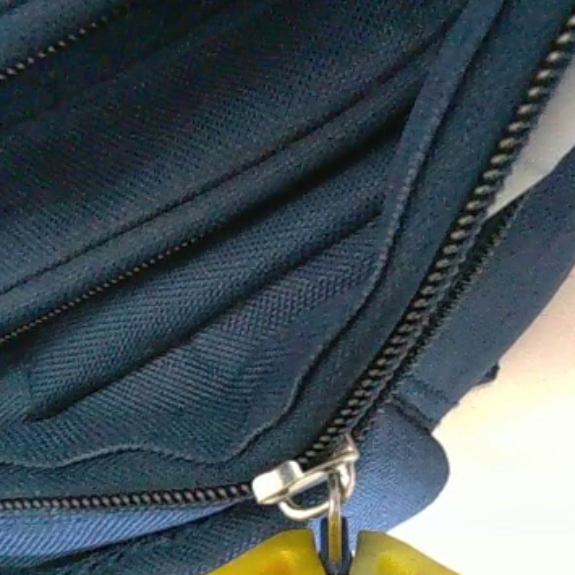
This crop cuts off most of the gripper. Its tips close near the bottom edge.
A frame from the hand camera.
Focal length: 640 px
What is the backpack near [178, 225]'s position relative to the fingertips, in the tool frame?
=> That's 3.0cm to the left, 3.9cm up and 4.6cm forward.
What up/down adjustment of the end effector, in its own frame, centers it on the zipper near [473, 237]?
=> Shift 4.5cm up to line up.
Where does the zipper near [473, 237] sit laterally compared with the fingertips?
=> Maybe 1.9cm to the right.
